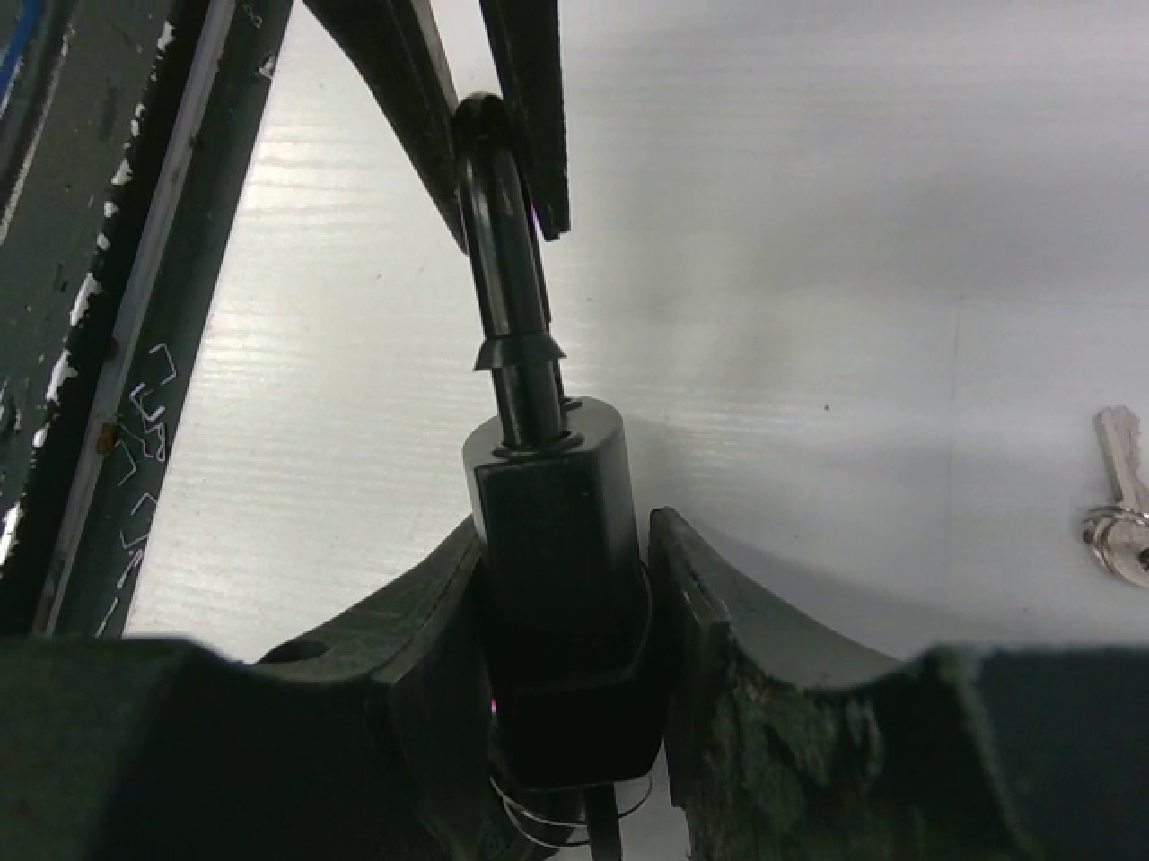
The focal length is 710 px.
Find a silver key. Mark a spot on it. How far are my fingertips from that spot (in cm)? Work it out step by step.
Where the fingertips would meet: pixel (577, 526), depth ≈ 14.9 cm
Silver key: pixel (1115, 528), depth ≈ 13.0 cm
Ahead = object depth − fingertip depth = 13.0 − 14.9 = -1.9 cm
Right of the fingertips ≈ 10.1 cm
Down from the fingertips ≈ -0.2 cm
Total distance = √(ahead² + right² + down²) = √((-1.9)² + 10.1² + (-0.2)²) = 10.3 cm
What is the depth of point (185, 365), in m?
0.215
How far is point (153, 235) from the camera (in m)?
0.223
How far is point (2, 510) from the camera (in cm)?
19.6
